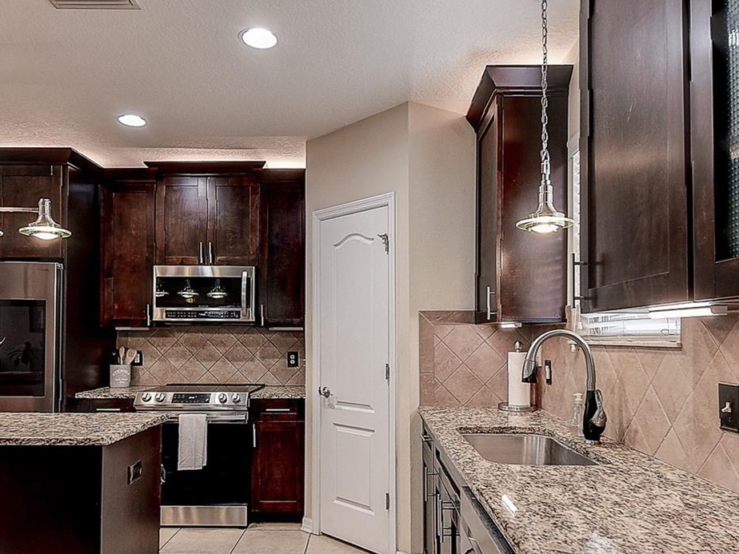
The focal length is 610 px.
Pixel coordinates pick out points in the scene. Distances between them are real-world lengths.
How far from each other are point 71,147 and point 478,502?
4.00 meters

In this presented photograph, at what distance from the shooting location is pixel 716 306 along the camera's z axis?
1.30 metres

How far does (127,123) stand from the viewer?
3.93 metres

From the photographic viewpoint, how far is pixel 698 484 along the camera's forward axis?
64.8 inches

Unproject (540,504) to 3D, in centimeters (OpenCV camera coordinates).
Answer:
(40, 54, 142)

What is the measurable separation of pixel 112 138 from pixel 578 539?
4.07 m

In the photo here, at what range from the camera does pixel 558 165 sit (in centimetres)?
308

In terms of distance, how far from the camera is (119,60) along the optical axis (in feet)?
9.90

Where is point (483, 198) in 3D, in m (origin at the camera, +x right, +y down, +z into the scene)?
(0.62, -0.42, 3.46)

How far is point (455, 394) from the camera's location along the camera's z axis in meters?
3.49

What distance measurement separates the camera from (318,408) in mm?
3979

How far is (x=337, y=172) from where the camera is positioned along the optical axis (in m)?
4.02

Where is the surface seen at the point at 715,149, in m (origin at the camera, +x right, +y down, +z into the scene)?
(0.59, -0.21, 1.10)

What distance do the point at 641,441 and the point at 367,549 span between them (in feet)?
6.66

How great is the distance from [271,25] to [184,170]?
2.22 metres

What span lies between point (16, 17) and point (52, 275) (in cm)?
197

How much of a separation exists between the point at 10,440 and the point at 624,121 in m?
2.26

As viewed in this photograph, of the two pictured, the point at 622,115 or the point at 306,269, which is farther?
the point at 306,269

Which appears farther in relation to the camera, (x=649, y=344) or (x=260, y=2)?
(x=260, y=2)

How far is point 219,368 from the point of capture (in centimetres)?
494

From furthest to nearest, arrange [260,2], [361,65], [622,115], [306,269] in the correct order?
[306,269] → [361,65] → [260,2] → [622,115]

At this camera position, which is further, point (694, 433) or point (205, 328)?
point (205, 328)

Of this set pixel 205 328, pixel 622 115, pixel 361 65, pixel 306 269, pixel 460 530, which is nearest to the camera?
pixel 622 115
